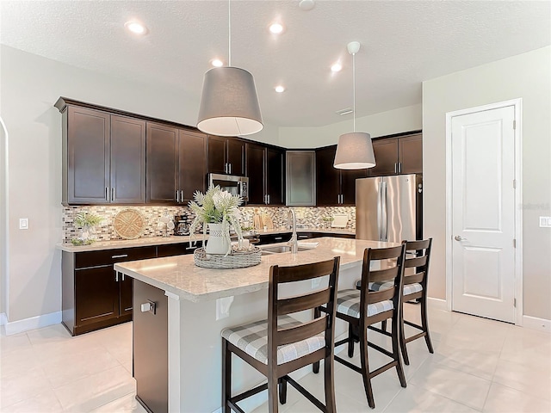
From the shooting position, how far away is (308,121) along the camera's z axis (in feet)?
19.4

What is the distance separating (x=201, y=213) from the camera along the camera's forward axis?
6.21ft

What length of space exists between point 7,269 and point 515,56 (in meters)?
6.09

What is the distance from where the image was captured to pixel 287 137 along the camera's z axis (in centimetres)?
638

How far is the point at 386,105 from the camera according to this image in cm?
493

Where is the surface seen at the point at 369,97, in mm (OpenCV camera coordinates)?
(1456, -1682, 4566)

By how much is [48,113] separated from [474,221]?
17.1 feet

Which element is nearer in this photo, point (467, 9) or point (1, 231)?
point (467, 9)

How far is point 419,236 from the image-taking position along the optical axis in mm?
4160

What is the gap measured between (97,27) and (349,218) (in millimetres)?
4732

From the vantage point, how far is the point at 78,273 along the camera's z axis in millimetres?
3105

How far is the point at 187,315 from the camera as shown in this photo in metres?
1.60

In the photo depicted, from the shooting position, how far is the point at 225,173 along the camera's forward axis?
15.6 ft

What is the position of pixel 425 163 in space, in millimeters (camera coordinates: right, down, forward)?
(2041, -579, 4016)

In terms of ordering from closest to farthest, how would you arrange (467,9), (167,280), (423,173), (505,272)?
(167,280), (467,9), (505,272), (423,173)

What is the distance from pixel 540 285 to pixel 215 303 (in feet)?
11.6

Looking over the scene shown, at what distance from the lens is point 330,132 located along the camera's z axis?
6.13 meters

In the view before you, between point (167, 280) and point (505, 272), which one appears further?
point (505, 272)

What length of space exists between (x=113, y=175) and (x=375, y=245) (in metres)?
3.12

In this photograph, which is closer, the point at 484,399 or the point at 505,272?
the point at 484,399

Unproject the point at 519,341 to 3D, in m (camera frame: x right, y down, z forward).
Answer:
(2.40, 1.33, 2.91)

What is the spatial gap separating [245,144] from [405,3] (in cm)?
316

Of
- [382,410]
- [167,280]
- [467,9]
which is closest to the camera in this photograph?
[167,280]
